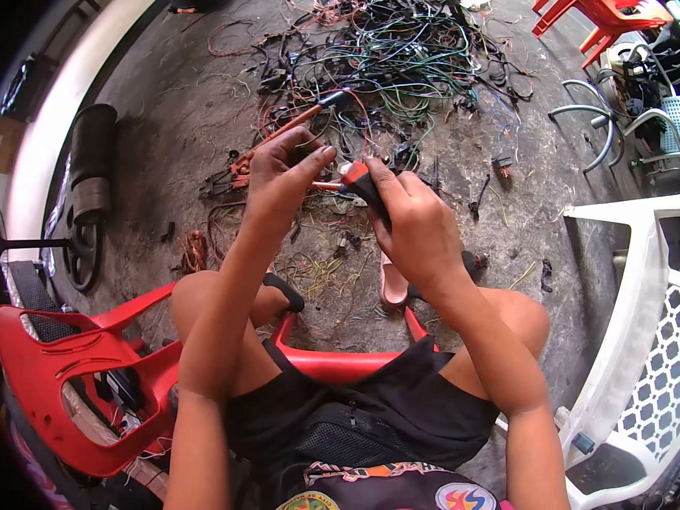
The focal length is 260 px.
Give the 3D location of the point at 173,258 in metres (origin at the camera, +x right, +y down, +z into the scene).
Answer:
(-0.628, 0.011, 0.841)

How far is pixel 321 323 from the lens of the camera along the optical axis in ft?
2.711

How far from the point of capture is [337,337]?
32.57 inches

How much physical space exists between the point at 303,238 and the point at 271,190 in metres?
0.610

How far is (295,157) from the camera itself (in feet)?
0.787

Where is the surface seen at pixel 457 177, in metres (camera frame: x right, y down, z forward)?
(0.399, -0.272, 0.809)

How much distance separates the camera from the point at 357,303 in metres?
0.824

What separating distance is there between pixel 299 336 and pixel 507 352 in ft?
2.290

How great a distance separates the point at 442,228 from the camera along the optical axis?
225mm

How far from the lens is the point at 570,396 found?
85.1 centimetres

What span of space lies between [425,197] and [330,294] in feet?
2.091

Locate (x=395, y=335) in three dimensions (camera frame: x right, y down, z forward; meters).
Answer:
(0.182, 0.268, 0.827)

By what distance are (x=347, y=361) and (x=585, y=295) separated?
120.6cm

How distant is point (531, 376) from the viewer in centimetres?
20.6

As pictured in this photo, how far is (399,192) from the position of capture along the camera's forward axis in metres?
0.227

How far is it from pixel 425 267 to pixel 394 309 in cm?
61.6

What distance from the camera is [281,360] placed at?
1.347 feet

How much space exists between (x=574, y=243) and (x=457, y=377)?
3.371 ft
